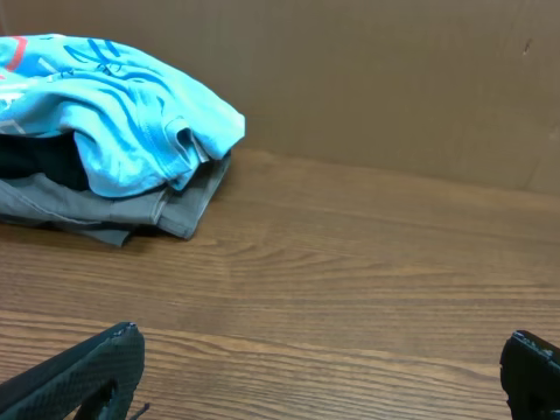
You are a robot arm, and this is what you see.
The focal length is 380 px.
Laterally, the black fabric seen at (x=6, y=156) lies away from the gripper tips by 0.286 m to the left.
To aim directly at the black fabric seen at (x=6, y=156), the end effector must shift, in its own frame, down.
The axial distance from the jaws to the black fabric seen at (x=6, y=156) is 0.250 m.
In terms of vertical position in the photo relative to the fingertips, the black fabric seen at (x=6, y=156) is further up.
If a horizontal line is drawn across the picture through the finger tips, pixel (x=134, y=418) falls below it.
